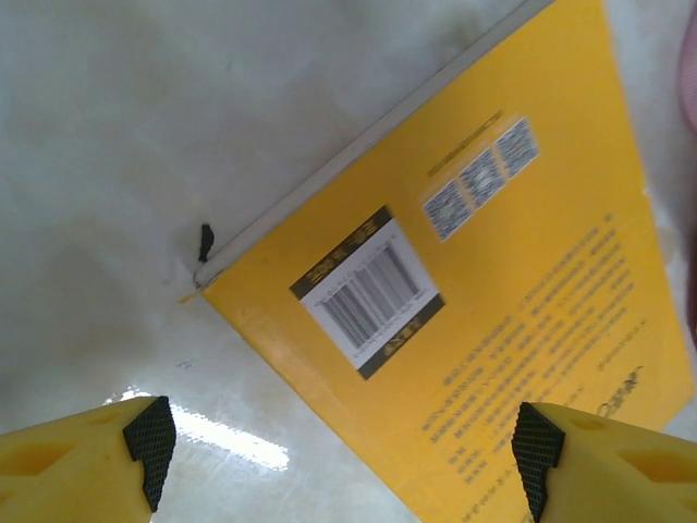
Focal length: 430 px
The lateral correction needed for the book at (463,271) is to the right.
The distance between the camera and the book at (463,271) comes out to 5.2 inches.
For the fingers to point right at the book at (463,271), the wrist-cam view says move up.
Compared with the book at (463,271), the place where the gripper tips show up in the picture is lower.
